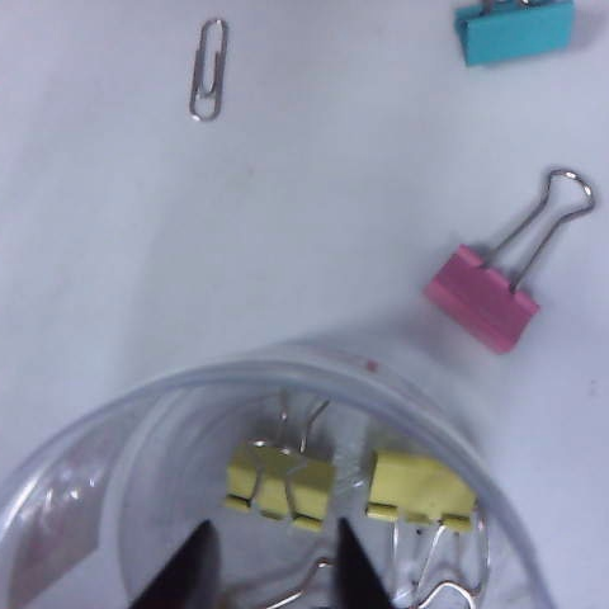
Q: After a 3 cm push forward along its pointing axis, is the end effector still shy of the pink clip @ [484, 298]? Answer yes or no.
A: yes
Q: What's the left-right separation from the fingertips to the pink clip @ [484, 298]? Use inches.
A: 1.8 in right
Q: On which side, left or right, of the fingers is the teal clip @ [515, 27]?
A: right
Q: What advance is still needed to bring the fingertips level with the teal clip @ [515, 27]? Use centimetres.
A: 9.3 cm
